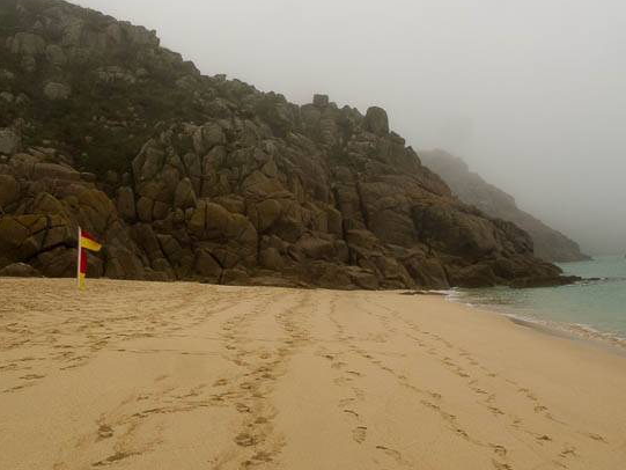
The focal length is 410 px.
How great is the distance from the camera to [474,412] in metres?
4.44

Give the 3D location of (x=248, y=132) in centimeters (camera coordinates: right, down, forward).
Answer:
(-699, -1099, 4367)

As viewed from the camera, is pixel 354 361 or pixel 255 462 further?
pixel 354 361

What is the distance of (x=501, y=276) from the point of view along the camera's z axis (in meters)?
52.4

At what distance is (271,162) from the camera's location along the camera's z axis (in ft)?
136

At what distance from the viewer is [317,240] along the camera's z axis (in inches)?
1511

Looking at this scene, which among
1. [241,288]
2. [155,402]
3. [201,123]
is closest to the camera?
[155,402]

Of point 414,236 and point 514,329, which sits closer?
point 514,329

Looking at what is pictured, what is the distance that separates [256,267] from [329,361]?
28082mm

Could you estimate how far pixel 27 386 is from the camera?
3.99 metres

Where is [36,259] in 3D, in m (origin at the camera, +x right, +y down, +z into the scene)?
(-15.71, 1.40, 22.65)

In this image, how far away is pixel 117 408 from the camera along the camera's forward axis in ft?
11.9

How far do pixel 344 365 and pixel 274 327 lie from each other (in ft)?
10.7

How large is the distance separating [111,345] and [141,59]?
55.7 m

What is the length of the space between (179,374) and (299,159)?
1718 inches

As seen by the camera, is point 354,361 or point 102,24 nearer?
point 354,361

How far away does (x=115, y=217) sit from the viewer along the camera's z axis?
29.2 meters

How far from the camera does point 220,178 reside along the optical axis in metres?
38.0

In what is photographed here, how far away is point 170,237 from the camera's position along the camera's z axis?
32.3 metres

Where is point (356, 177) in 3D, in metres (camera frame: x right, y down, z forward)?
(5.85, -7.77, 55.88)

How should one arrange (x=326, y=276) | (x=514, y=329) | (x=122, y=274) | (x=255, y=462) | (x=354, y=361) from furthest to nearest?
(x=326, y=276) > (x=122, y=274) > (x=514, y=329) > (x=354, y=361) > (x=255, y=462)

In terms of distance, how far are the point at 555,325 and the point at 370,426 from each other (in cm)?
1436

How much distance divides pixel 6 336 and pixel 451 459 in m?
6.55
